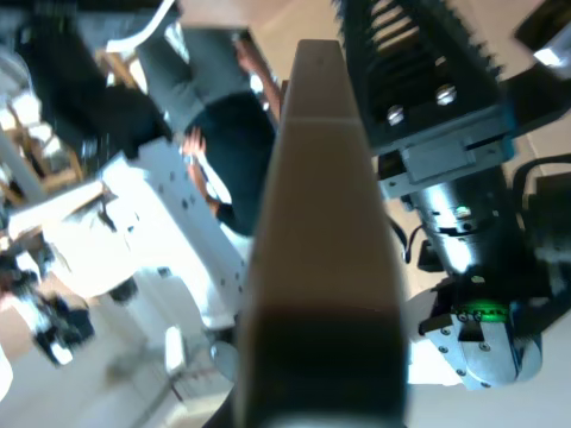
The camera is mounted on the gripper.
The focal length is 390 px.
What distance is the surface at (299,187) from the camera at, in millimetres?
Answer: 57 millimetres.
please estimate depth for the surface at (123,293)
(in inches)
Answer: 108 inches.
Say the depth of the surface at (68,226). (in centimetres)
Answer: 241 centimetres.
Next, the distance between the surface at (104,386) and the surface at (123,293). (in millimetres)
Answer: 2722 millimetres.
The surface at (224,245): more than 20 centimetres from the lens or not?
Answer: Yes.
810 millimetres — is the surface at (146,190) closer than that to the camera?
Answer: Yes.
